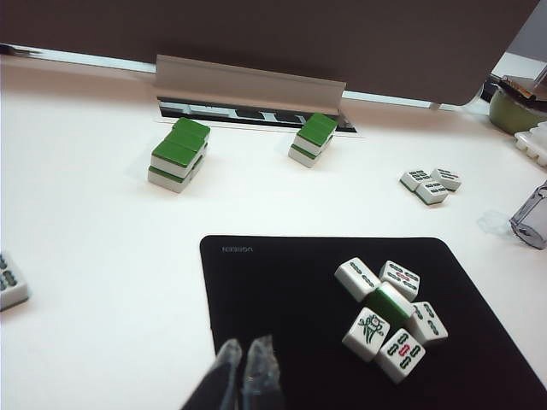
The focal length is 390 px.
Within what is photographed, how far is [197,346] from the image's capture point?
1.148 ft

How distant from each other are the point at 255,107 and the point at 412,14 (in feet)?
1.153

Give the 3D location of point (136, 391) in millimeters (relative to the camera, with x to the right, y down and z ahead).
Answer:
(-114, 147, 308)

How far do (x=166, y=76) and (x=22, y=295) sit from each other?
1.441 feet

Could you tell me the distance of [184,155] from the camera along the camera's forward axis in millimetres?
479

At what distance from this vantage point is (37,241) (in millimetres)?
381

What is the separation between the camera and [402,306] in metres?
0.414

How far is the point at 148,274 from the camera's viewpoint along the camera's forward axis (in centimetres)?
39.0

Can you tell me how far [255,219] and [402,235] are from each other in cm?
22.1

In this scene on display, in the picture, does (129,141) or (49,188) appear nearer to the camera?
(49,188)

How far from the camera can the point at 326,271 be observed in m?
0.464

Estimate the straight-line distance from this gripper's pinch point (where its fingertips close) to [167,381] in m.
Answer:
0.264

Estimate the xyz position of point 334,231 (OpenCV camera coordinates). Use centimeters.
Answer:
(7.3, 3.4, 52.8)

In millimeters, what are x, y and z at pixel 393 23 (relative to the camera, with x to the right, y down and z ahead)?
(217, -352, 752)

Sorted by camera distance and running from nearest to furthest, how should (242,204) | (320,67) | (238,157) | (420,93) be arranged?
(242,204), (238,157), (320,67), (420,93)

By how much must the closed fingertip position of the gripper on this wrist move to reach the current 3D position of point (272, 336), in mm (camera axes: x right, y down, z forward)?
(1, 89, 282)

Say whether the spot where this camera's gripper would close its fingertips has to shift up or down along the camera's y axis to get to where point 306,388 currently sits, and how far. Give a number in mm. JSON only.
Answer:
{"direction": "down", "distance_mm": 126}

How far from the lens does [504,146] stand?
3.128 ft

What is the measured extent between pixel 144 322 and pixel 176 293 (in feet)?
0.139

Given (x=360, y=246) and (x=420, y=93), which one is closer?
(x=360, y=246)

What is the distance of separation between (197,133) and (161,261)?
0.194 metres

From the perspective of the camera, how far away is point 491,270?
564 millimetres

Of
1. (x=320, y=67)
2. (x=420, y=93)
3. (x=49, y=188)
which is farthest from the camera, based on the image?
(x=420, y=93)

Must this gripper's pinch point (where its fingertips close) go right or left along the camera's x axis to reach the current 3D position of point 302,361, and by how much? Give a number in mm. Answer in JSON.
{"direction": "right", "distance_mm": 30}

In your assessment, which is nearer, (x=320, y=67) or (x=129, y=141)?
(x=129, y=141)

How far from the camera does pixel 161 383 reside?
0.319 metres

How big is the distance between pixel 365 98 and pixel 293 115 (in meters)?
0.252
